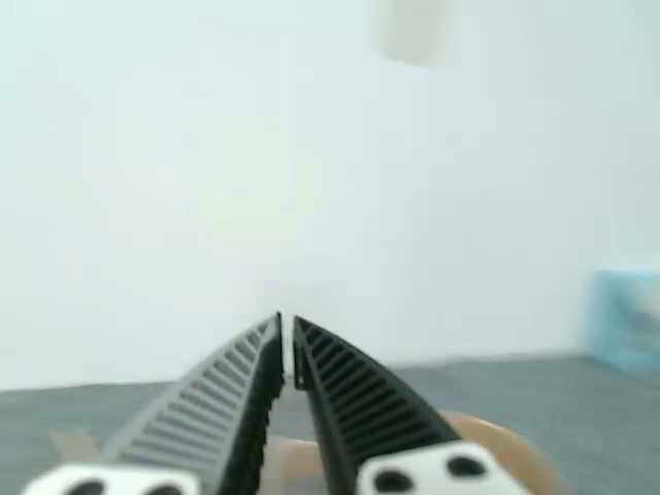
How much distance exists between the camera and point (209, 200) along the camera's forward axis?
45.7 cm

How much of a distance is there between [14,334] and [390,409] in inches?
19.45

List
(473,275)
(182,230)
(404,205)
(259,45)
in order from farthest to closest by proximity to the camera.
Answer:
(473,275) → (404,205) → (182,230) → (259,45)

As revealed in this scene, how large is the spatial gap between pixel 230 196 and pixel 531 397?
374mm

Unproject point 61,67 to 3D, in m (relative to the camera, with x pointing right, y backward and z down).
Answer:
(-0.222, -0.388, -0.151)

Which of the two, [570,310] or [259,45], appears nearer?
[259,45]

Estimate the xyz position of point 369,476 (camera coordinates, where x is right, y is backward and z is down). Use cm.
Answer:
(0.6, -7.0, 3.4)

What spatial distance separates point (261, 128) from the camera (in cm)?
44.3

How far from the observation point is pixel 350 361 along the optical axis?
4.06 inches

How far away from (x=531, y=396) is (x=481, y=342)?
10.4 centimetres

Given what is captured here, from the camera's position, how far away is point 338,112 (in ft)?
1.493

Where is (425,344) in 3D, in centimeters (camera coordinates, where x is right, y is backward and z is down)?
(12.2, -58.5, 12.0)

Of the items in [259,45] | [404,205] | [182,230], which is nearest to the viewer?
[259,45]

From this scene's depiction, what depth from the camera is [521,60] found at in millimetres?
482

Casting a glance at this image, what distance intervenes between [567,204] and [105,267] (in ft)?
1.709

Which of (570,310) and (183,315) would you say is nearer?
(183,315)

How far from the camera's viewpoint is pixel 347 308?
543 mm

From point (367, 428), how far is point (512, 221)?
516mm

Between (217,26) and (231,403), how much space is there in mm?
393

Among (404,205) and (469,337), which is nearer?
(404,205)

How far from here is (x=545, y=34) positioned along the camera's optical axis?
477mm

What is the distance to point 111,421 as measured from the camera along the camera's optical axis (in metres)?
0.410

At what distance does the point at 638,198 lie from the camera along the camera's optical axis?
585 mm
